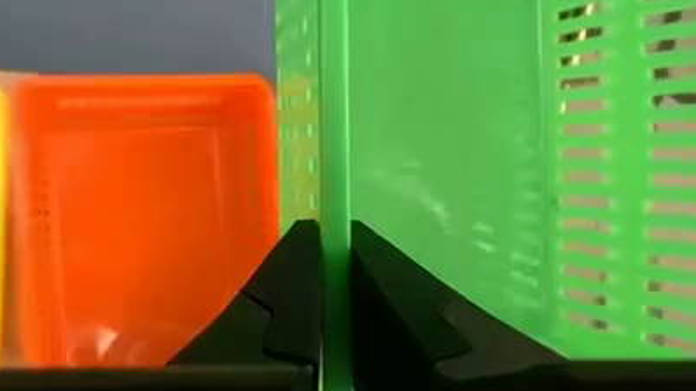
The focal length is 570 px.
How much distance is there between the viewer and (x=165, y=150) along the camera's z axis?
1.005 ft

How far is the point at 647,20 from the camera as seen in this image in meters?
0.170

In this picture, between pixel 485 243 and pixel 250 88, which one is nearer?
pixel 485 243

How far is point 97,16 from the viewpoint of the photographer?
0.331 m

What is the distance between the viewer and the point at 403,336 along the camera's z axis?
6.9 centimetres

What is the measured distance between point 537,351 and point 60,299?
0.883 feet

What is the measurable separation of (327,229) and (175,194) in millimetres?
233

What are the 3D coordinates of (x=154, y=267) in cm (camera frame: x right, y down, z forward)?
(-10.4, 3.9, 30.0)

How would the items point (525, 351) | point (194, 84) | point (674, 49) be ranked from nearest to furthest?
point (525, 351) < point (674, 49) < point (194, 84)

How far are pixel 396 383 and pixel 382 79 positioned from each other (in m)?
0.113

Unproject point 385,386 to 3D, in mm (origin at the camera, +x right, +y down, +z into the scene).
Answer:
(5, 25, 76)

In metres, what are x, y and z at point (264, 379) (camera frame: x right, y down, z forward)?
(-0.005, 0.011, 0.035)

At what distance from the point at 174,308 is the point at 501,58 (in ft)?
0.692

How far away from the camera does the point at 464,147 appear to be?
0.181 m

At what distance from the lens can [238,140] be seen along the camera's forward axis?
0.296 m

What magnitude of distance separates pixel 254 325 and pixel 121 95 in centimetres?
21.6

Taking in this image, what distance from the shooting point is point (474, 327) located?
0.069m

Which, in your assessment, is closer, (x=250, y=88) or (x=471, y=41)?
(x=471, y=41)

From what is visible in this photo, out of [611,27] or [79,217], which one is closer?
[611,27]

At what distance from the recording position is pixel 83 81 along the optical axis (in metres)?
0.236

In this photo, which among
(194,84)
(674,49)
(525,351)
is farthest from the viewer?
(194,84)

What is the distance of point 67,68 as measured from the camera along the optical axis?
32.0cm

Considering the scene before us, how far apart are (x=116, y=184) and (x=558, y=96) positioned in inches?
8.61
